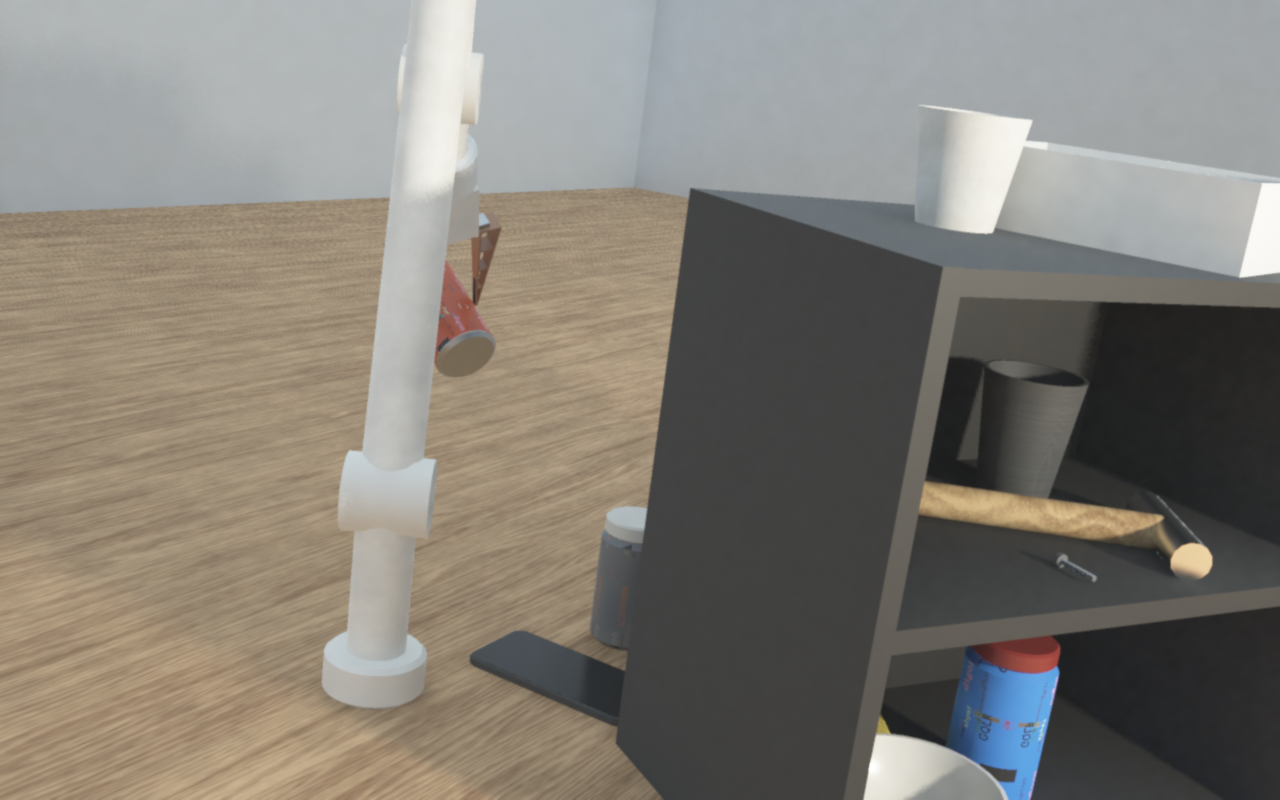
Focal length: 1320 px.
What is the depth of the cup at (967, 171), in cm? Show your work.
Actual size ≈ 6.1 cm
Opposite edges: (916, 164), (1011, 177)
Apparent size = √((1011 - 916)² + (177 - 164)²) = 96 px
Depth = focal length × actual size / apparent size = 1320 × 6.1 / 96 = 83.9 cm
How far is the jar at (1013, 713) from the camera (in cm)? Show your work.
Actual size ≈ 6.5 cm
Opposite edges: (955, 701), (1047, 721)
Apparent size = √((1047 - 955)² + (721 - 701)²) = 94 px
Depth = focal length × actual size / apparent size = 1320 × 6.5 / 94 = 91.3 cm
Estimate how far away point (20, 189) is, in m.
2.870
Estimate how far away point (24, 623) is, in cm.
108.7
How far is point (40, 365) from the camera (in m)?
1.797
